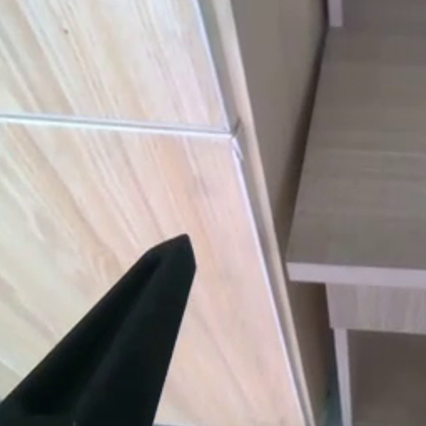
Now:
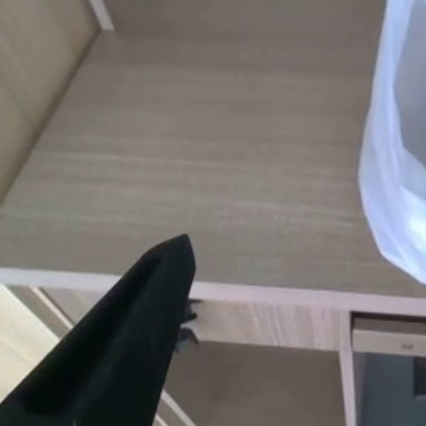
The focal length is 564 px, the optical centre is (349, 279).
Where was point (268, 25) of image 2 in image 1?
out of view
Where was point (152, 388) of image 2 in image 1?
on the gripper
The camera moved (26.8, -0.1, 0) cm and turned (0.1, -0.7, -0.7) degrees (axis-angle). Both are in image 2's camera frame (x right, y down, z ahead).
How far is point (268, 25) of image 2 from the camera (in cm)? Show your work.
In image 1: out of view, so can't triangulate
Depth by eye: about 64.0 cm
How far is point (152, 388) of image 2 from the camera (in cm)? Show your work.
In image 1: it moves with the camera, so can't triangulate
Depth by eye: about 10.5 cm
